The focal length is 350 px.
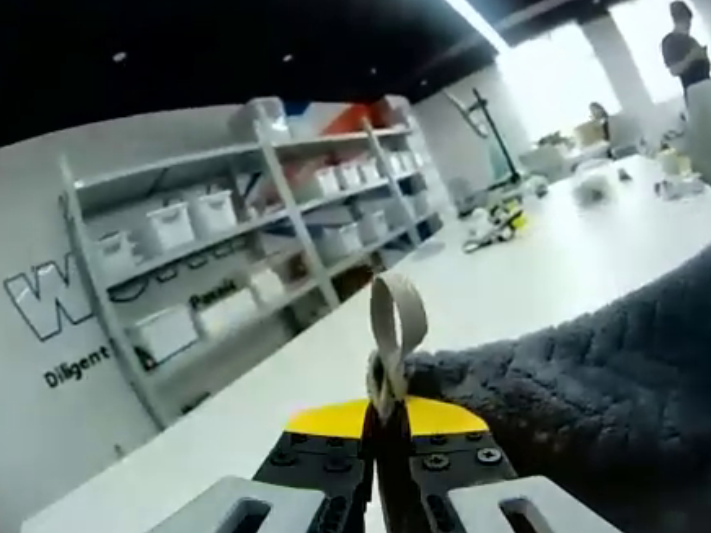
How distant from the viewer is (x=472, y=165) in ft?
17.997

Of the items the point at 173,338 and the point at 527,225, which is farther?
the point at 173,338

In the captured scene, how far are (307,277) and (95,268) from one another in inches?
71.16

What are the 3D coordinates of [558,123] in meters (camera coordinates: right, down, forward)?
(3.228, -2.265, 4.466)

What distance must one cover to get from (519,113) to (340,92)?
3004 mm

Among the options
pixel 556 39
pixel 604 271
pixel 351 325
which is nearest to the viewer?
pixel 604 271

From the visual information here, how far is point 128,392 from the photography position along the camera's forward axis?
73.72 inches

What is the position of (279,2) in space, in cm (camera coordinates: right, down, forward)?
(-62.3, -198.6, 201.4)

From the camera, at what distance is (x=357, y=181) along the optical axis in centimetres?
336.3

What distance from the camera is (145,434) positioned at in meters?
1.865

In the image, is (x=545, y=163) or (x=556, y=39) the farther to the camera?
(x=556, y=39)

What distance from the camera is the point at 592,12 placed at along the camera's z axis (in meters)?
3.331

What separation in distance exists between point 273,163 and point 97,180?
52.44 inches

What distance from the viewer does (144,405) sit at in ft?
6.365

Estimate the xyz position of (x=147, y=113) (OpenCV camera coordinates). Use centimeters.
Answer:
(-185.0, -128.9, 239.7)

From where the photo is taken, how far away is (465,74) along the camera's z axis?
5159 mm

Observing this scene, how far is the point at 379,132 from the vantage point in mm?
3844

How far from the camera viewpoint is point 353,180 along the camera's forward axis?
329.0 cm

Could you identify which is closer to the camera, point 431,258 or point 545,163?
point 431,258

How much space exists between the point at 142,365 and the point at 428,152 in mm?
4699

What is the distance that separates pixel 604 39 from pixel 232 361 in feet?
21.256

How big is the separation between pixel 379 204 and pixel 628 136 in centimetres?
324.1

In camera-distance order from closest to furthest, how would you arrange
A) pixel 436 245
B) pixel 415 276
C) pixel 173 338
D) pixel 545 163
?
pixel 415 276 < pixel 436 245 < pixel 173 338 < pixel 545 163
